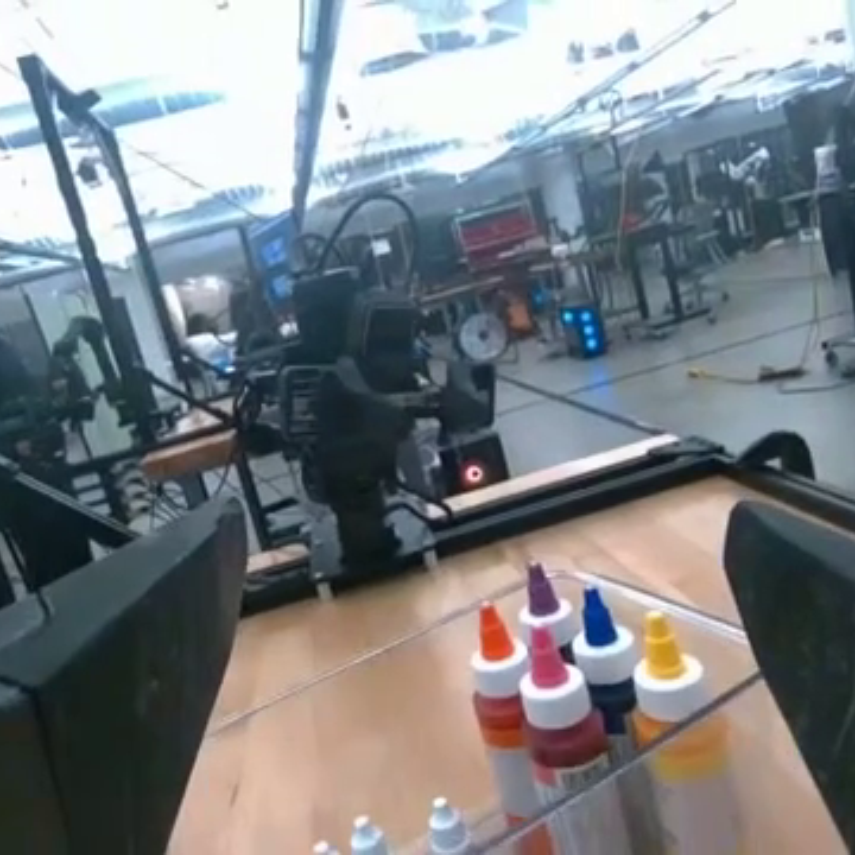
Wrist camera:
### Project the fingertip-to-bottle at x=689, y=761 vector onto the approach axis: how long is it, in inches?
5.2 inches along the approach axis.

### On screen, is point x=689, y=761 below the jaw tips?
Yes.

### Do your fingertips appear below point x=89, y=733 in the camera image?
No.

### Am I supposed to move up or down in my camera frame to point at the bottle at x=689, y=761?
Down.

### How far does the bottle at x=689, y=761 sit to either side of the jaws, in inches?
About 3.8 inches to the right.

